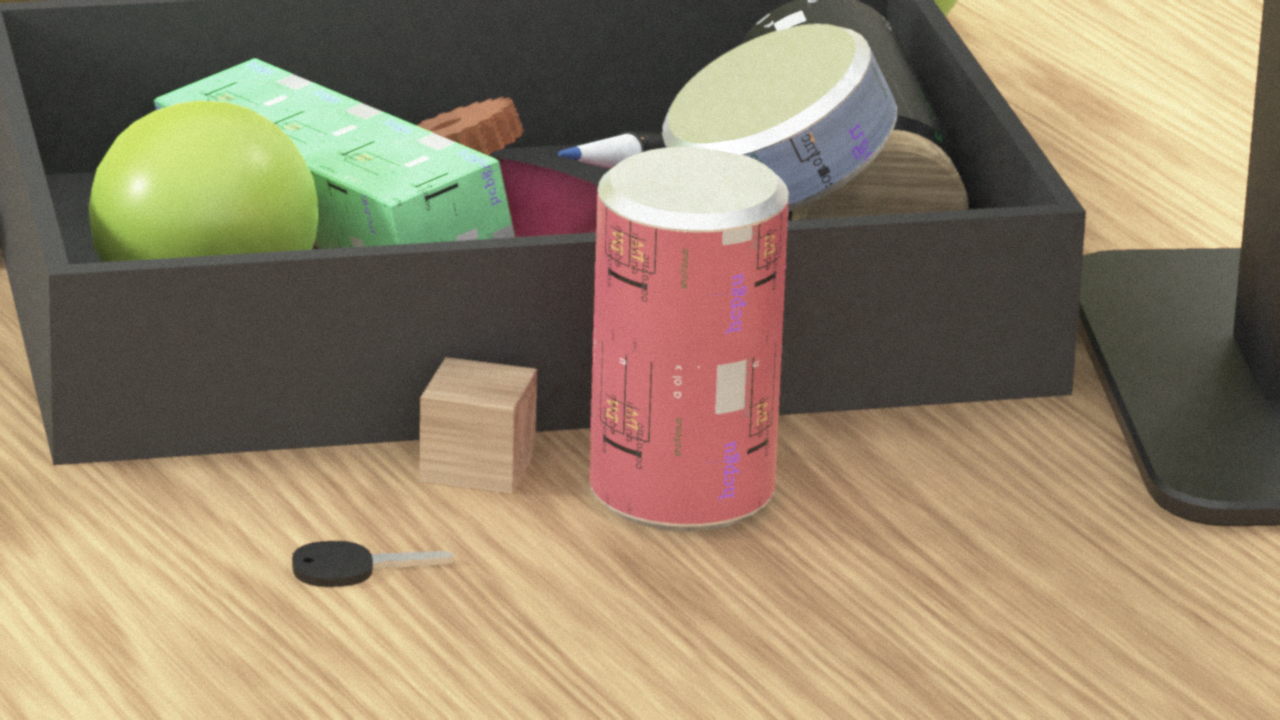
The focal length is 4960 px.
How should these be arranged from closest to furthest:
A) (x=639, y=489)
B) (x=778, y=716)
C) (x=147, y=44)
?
(x=778, y=716)
(x=639, y=489)
(x=147, y=44)

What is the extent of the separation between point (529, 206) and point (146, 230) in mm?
214

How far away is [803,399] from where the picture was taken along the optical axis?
1828mm

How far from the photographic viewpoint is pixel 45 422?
1795mm

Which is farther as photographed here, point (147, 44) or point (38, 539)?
point (147, 44)

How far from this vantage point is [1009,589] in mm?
1712

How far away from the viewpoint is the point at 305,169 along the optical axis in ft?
5.989

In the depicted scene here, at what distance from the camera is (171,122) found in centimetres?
180.9

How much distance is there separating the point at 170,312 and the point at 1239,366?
15.86 inches

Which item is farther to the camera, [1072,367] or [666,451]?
[1072,367]

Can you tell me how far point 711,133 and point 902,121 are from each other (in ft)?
0.289

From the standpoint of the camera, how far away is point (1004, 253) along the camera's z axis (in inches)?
71.65

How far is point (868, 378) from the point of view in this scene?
183.0cm

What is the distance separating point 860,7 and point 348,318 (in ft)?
1.010

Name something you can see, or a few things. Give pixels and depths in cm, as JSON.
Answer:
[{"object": "block", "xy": [478, 425], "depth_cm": 175.6}]

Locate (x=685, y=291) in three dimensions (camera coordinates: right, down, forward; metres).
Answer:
(0.016, -0.023, 1.699)

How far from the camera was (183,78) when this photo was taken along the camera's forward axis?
1995 mm

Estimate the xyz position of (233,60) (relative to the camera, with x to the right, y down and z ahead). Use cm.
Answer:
(-16.3, -12.0, 199.6)
